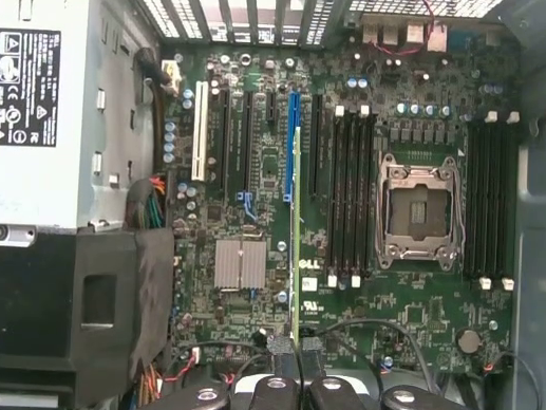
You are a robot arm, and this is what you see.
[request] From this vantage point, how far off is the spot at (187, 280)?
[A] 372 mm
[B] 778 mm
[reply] A
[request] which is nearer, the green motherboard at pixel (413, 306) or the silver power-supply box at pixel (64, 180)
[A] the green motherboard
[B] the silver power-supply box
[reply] B
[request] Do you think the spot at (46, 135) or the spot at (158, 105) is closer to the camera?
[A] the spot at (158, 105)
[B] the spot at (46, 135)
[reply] B
